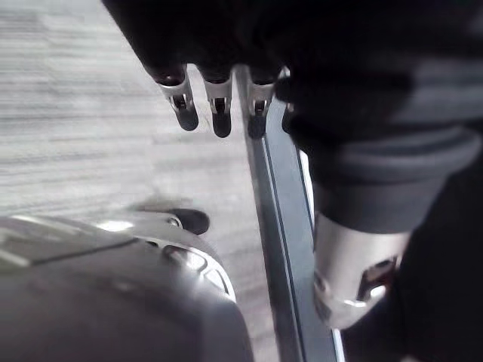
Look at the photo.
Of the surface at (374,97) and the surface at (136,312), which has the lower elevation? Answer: The surface at (136,312)
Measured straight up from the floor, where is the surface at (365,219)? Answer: ~56.2 cm
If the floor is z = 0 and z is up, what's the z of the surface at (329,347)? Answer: ~13.7 cm
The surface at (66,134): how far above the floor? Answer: ~0.0 cm
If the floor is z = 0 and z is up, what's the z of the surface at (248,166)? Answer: ~0.0 cm
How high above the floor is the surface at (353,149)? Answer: ~57.3 cm
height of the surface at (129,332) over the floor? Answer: ~48.9 cm
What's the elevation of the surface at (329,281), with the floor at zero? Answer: ~53.5 cm
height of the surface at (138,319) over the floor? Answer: ~48.2 cm
